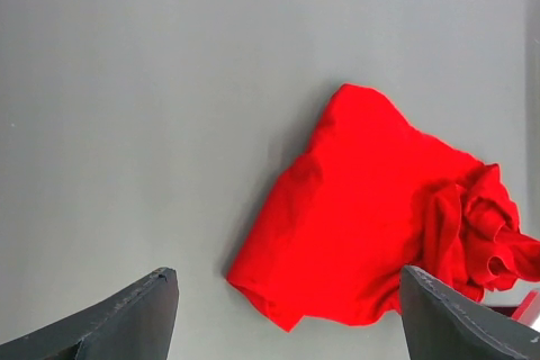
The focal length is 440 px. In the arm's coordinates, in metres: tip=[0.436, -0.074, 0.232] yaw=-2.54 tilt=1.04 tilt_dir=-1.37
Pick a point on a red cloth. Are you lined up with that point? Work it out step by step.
Red cloth: pixel (379, 198)
Going straight down, the gripper lands at: (136, 258)
Error right in the image ≈ 0.229 m
Error up in the image ≈ 0.054 m
Image right, in the arm's axes = (cos(yaw), sin(yaw)) = (cos(-2.54), sin(-2.54)) = (-0.824, -0.566)
Image up, in the arm's axes = (-sin(yaw), cos(yaw)) = (0.566, -0.824)
Move = error right * image right + error up * image up = 0.229 * (-0.824, -0.566) + 0.054 * (0.566, -0.824) = (-0.158, -0.174) m
Target = tip + move = (0.436, -0.074) + (-0.158, -0.174) = (0.278, -0.248) m
Length of the move = sqrt((-0.158)^2 + (-0.174)^2) = 0.235 m
Lined up (within 0.02 m)? 0.235 >= 0.02, so no
